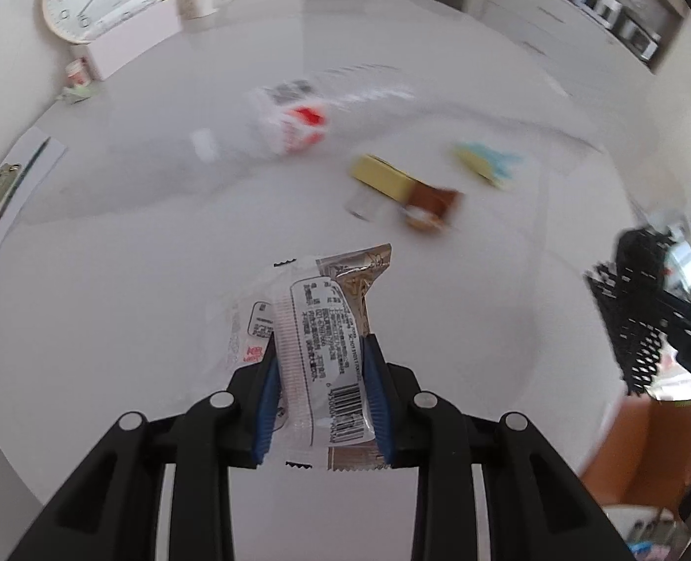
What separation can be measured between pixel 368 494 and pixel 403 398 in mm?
163

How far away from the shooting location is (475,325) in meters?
0.238

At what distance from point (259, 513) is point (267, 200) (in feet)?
0.850

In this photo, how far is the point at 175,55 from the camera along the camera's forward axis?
12.81 inches

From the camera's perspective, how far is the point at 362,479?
0.186 meters

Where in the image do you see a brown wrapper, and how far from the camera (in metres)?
(431, 203), 0.249 metres

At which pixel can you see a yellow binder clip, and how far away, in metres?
(382, 179), 0.258 metres

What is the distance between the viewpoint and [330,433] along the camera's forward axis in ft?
0.318

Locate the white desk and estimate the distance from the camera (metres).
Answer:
(81, 346), 0.182 metres

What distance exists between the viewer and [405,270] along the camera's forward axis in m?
0.245

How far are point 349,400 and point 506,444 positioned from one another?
57 millimetres

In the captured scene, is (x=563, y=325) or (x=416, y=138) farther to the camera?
(x=416, y=138)

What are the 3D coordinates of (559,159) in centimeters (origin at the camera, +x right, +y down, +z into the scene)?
(32.9, -17.9, 34.3)

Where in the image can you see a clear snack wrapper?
[323, 341]

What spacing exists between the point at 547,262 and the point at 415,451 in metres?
0.297

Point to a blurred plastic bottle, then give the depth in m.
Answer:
[288, 119], 0.225 m

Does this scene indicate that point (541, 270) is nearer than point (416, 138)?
Yes

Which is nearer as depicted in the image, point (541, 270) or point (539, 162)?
point (541, 270)

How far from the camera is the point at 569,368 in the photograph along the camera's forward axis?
9.31 inches

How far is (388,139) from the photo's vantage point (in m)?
0.295

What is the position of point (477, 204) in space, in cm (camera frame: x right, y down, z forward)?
(13.8, -7.7, 28.2)

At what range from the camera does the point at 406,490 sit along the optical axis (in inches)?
7.33
